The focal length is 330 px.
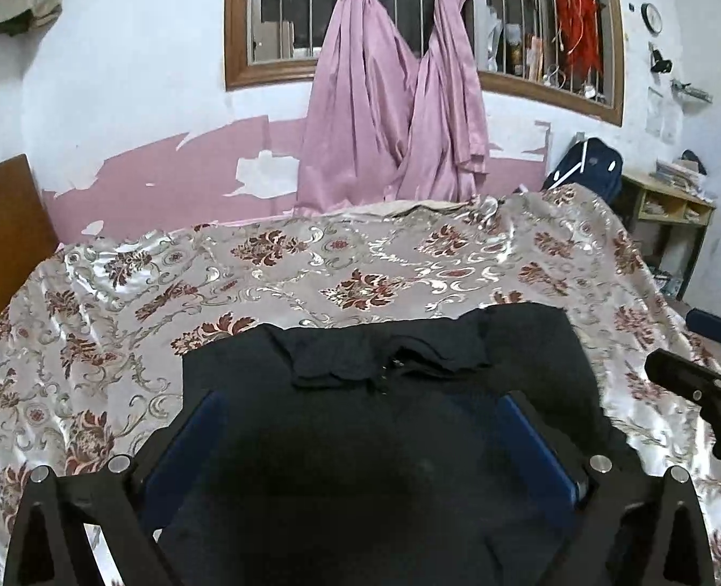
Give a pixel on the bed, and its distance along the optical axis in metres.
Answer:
(365,270), 0.728 metres

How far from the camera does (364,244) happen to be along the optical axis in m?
0.82

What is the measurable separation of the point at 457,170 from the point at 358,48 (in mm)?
540

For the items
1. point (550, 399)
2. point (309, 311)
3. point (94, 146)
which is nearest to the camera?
point (550, 399)

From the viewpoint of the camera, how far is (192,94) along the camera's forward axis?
2.771ft

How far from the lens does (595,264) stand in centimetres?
84.1

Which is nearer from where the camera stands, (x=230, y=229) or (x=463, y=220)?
(x=230, y=229)

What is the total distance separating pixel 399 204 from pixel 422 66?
1.666 feet

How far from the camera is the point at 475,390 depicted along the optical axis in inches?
14.00

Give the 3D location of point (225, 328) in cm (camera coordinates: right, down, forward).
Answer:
(-21.8, 5.7, 50.1)

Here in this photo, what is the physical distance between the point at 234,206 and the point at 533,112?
122.3cm

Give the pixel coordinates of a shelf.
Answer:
[670,219]

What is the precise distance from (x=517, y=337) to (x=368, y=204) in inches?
32.23

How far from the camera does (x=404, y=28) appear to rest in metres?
0.88

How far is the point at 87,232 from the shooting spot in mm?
979

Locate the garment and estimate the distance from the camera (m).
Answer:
(392, 409), 0.340 m

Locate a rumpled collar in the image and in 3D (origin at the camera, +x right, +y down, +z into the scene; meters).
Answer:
(392,358), at (0.035, 0.072, 0.360)

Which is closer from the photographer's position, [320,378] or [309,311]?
[320,378]

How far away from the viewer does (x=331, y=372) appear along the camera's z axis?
370 mm

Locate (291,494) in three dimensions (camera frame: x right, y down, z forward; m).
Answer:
(-0.061, 0.177, 0.249)

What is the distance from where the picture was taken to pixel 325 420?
1.056ft
